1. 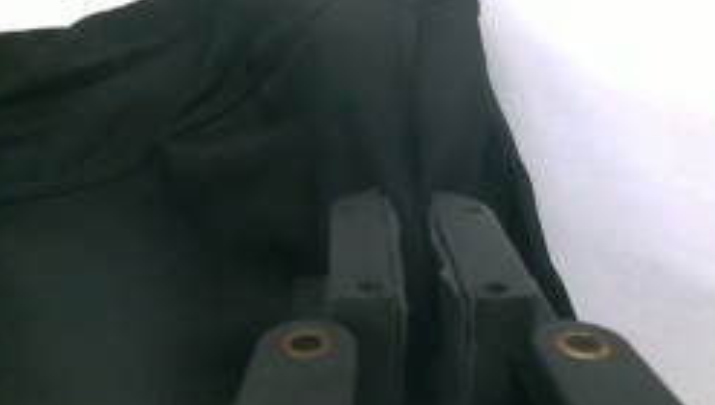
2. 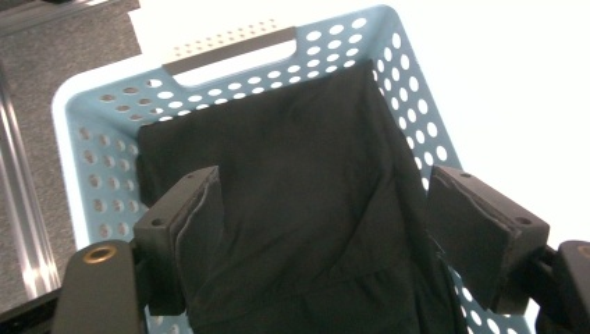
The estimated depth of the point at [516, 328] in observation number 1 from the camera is eight centimetres.
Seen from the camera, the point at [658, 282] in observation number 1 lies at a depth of sixteen centimetres.
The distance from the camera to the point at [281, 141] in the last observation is twenty-four centimetres.
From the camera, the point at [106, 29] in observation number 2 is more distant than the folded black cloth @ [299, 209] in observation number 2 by seventy-six centimetres.
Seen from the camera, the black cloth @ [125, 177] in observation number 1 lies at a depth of eighteen centimetres.
